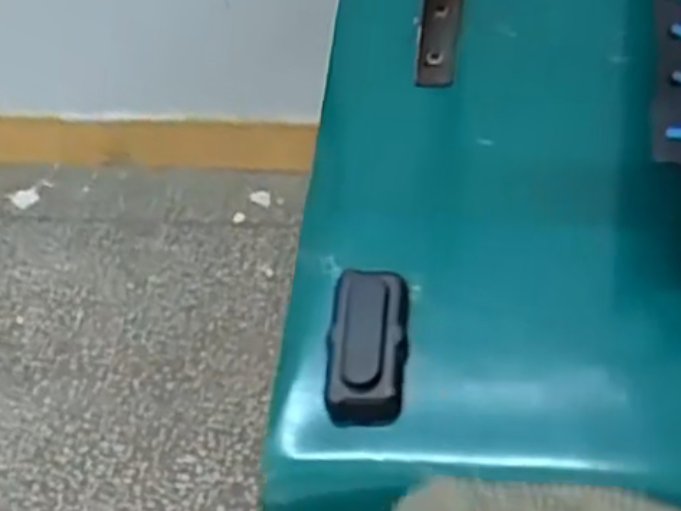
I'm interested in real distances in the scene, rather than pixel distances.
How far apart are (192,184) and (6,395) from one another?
47.9 cm

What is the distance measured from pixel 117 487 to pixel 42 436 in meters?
0.158

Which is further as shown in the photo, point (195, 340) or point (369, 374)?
point (195, 340)

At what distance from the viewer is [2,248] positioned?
165.8cm

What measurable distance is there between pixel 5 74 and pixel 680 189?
4.366 feet

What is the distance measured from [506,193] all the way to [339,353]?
0.644 feet

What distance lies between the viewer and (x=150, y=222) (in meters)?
1.644

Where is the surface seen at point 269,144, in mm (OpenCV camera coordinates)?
(-123, -191, 1651)

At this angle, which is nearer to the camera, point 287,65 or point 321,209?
point 321,209

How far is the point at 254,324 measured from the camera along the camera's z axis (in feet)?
4.921

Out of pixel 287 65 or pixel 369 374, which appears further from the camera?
pixel 287 65

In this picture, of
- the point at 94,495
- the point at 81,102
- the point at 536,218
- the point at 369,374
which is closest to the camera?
the point at 369,374

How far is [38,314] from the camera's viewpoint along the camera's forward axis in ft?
5.114

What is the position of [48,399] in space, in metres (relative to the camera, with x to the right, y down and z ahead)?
(-0.465, 0.230, 1.469)

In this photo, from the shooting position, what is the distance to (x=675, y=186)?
628mm

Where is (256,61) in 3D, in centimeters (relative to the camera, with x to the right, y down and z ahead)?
(-12.6, -29.2, 145.1)

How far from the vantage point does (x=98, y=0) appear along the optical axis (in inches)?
55.49

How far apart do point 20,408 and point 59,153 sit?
493mm

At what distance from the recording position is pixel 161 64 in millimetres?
1518

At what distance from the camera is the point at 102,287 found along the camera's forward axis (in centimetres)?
158.0

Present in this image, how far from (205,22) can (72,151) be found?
46.4 centimetres

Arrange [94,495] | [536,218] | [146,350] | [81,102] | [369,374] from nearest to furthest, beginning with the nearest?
[369,374], [536,218], [94,495], [146,350], [81,102]

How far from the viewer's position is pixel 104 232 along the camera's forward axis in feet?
5.394
